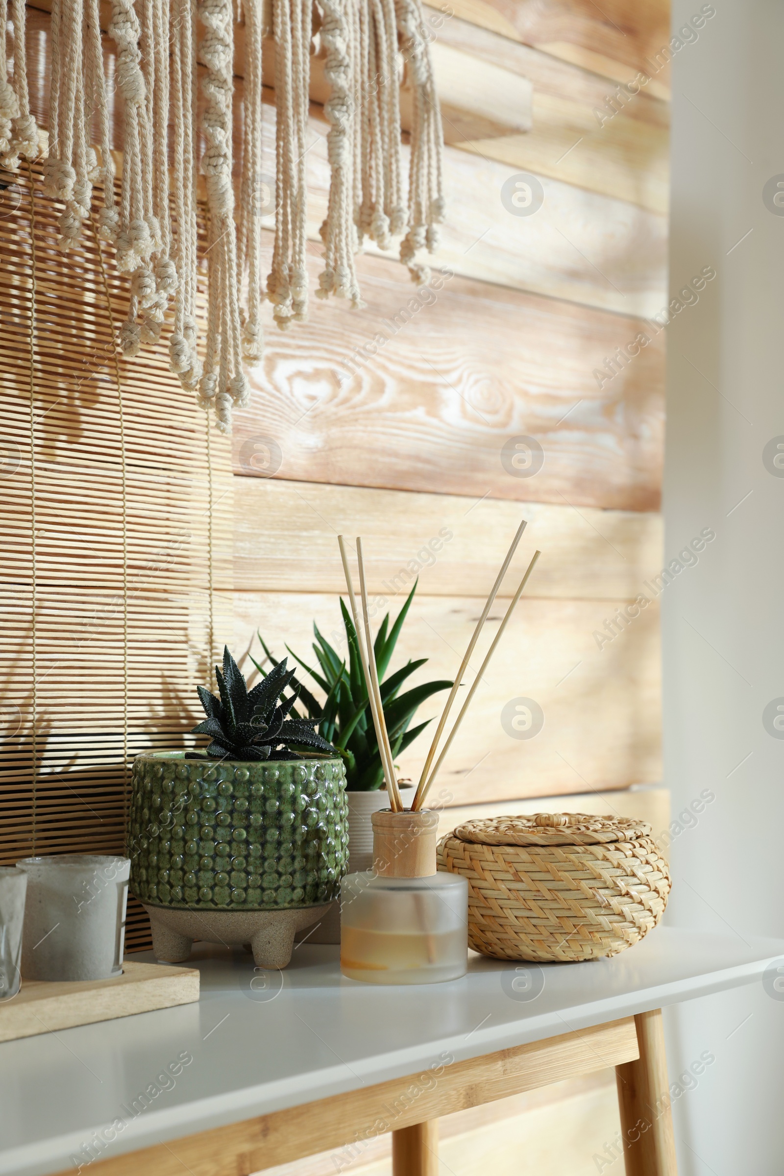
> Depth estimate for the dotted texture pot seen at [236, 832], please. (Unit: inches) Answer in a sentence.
The camera is separated from the dotted texture pot seen at [236, 832] by 34.7 inches.
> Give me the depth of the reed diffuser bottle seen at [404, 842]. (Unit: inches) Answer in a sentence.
In this image, the depth of the reed diffuser bottle seen at [404, 842] is roughly 35.5 inches.
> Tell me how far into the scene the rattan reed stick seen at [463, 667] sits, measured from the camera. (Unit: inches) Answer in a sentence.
In this image, the depth of the rattan reed stick seen at [463, 667] is roughly 36.8 inches.
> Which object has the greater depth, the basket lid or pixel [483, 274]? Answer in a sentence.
When the basket lid and pixel [483, 274] are compared by camera distance, the farther is pixel [483, 274].
